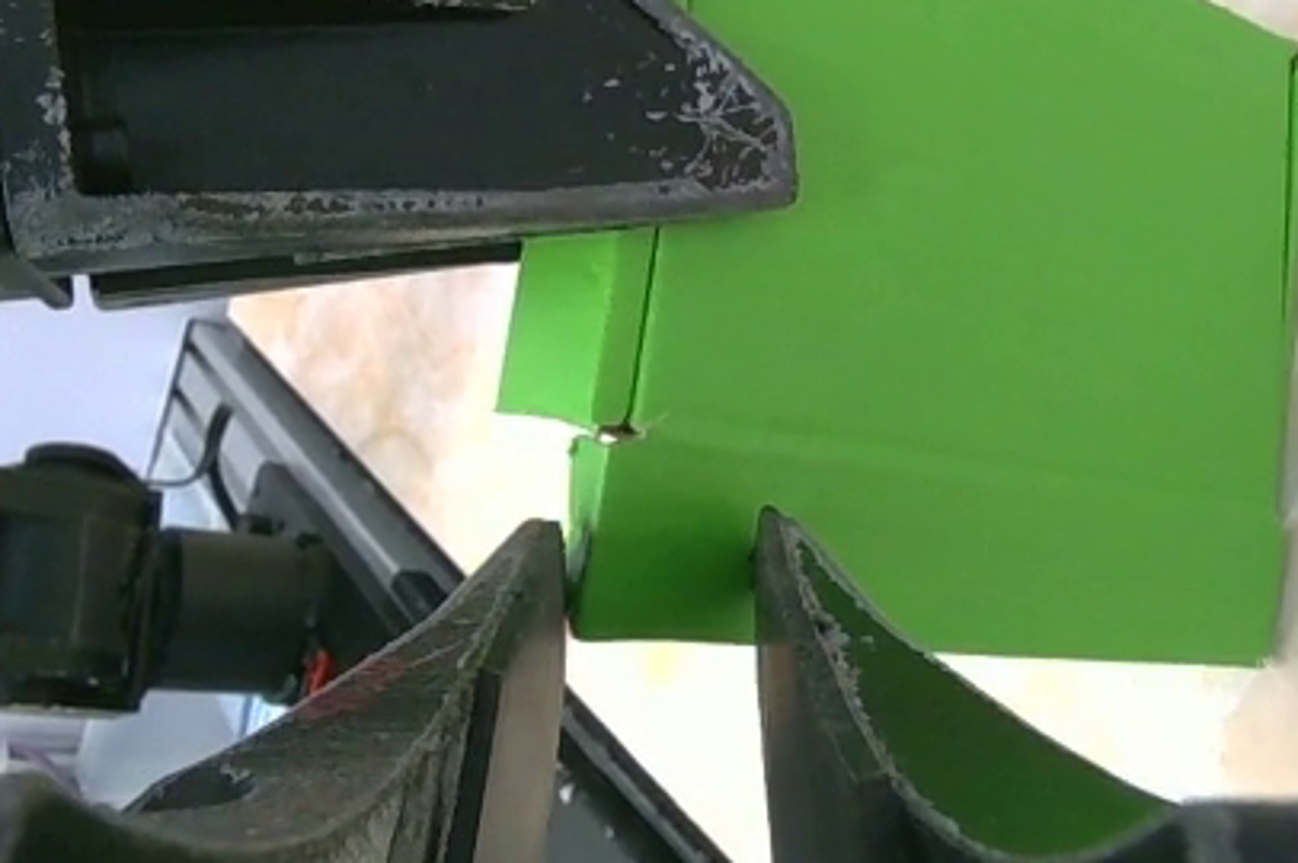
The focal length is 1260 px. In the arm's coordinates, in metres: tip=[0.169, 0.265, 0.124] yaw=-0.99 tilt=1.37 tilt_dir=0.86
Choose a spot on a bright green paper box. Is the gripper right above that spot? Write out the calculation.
Bright green paper box: pixel (995, 362)
Going straight down, the gripper lands at: (662, 544)
Error right in the picture ≈ 0.018 m
Error up in the picture ≈ 0.028 m
Picture right, in the arm's axes = (cos(yaw), sin(yaw)) = (cos(-0.99), sin(-0.99)) = (0.549, -0.836)
Picture up, in the arm's axes = (-sin(yaw), cos(yaw)) = (0.836, 0.549)
Move = error right × picture right + error up × picture up = 0.018 × (0.549, -0.836) + 0.028 × (0.836, 0.549) = (0.033, 0.000) m
Goal = tip + move = (0.169, 0.265) + (0.033, 0.000) = (0.202, 0.265) m
Length of the move = √(0.033² + 0.000²) = 0.033 m
Lined up (within 0.02 m)? 0.033 ≥ 0.02, so no
